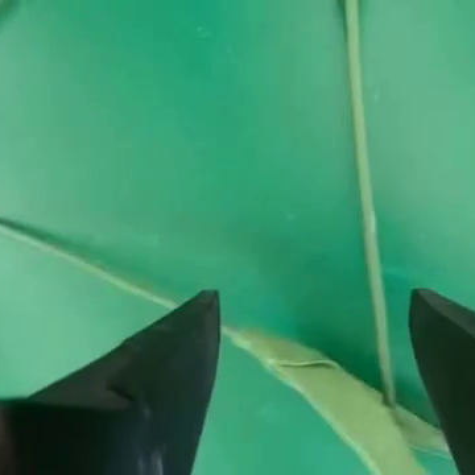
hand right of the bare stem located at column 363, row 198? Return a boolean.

false

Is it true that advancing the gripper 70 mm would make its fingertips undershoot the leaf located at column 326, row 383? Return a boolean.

false

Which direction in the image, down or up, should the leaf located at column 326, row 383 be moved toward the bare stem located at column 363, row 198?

up

